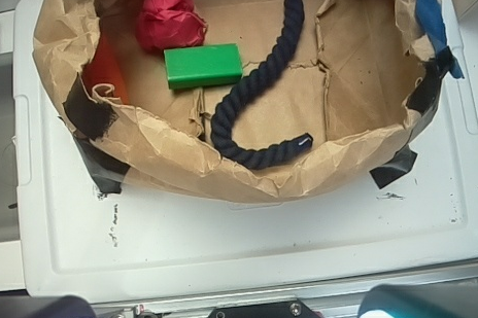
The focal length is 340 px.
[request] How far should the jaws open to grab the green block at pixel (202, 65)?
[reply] 0.033 m
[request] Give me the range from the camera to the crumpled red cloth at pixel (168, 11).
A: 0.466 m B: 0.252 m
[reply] B
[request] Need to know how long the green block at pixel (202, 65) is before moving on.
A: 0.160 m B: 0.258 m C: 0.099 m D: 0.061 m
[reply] D
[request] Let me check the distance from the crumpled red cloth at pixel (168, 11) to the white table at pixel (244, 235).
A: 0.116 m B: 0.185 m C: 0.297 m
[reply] B
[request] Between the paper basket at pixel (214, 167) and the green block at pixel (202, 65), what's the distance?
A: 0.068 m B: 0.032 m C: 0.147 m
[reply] C
